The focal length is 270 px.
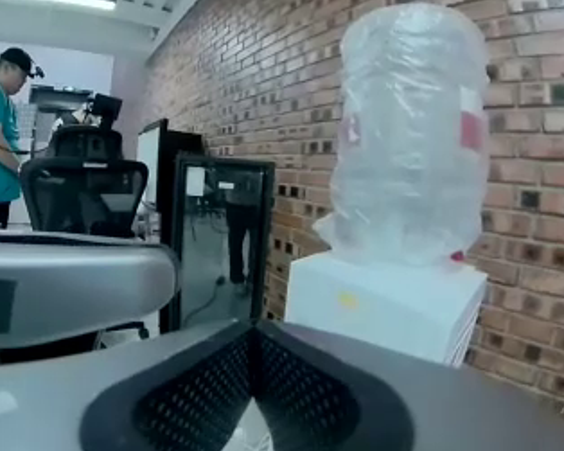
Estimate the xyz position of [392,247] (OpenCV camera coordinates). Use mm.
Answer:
(176, 36, 425)

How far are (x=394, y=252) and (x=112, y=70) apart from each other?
4.036 m

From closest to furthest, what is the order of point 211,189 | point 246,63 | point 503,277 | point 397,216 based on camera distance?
1. point 397,216
2. point 503,277
3. point 211,189
4. point 246,63

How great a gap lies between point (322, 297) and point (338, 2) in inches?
39.47

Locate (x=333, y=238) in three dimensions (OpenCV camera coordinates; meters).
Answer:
(0.098, 0.025, 0.520)

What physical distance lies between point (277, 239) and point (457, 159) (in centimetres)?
87.9

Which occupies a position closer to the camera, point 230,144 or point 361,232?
point 361,232

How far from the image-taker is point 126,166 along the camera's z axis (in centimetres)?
95.4

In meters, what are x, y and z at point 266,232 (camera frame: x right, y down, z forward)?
(-0.056, 0.027, 1.013)

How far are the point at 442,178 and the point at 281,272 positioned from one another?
0.886 metres

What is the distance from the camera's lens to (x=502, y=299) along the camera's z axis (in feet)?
1.862

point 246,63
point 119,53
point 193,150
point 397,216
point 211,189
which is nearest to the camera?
point 397,216

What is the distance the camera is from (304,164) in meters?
1.022

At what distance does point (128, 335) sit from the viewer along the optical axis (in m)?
1.359

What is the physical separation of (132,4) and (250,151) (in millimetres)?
2695

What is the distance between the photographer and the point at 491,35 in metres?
0.491

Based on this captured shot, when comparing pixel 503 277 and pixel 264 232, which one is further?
pixel 264 232

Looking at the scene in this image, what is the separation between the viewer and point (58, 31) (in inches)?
77.25

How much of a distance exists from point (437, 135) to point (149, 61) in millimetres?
3581

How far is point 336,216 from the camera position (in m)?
0.499

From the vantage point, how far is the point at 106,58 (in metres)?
2.751

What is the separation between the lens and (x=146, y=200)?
1.250 meters

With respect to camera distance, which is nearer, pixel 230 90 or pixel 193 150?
pixel 230 90
